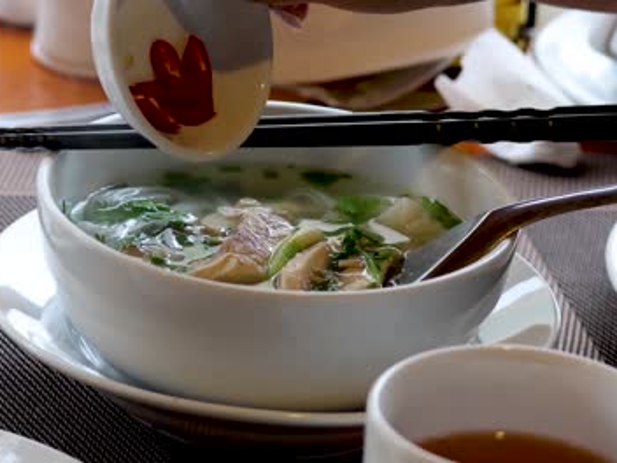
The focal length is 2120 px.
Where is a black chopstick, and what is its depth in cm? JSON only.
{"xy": [333, 132], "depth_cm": 77.2}
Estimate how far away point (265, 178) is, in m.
0.82
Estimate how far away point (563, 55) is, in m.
1.14
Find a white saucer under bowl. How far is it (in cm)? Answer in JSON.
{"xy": [191, 418], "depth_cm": 68.7}
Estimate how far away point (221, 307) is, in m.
0.67
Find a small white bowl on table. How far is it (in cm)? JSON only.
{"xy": [265, 320], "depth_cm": 67.2}
